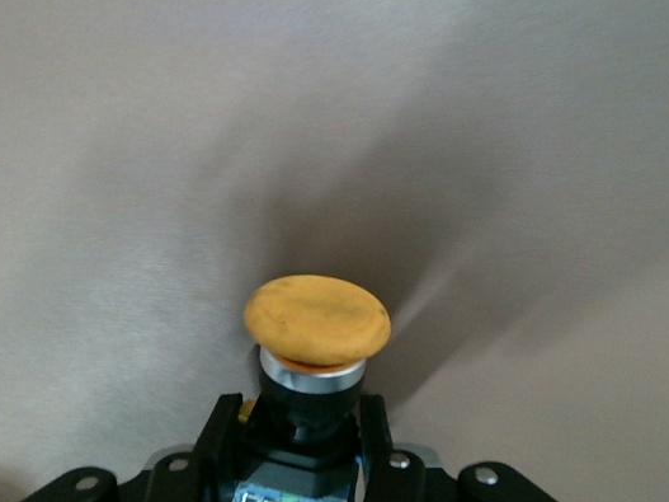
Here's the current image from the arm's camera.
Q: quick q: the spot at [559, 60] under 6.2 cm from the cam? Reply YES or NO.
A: NO
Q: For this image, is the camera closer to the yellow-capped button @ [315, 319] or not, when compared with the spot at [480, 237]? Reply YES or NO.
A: YES
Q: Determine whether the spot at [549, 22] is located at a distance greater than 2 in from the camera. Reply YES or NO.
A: YES
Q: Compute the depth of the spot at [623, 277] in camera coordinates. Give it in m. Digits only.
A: 0.153
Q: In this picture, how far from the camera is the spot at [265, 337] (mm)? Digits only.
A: 124
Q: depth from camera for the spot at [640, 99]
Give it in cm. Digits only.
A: 13.6
